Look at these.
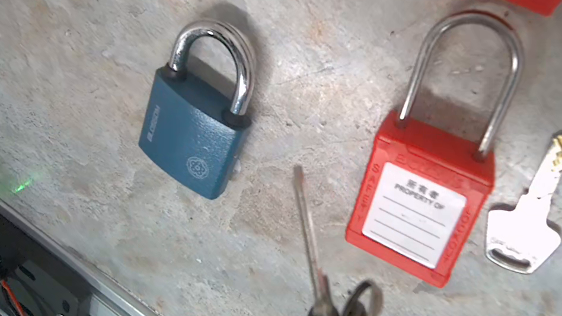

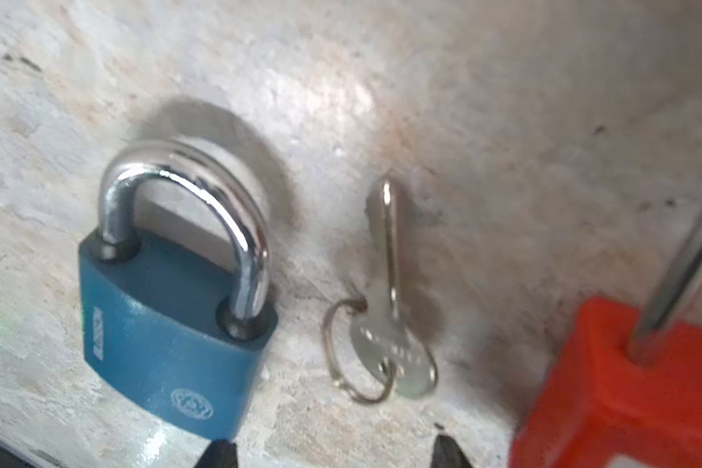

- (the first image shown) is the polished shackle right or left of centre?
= right
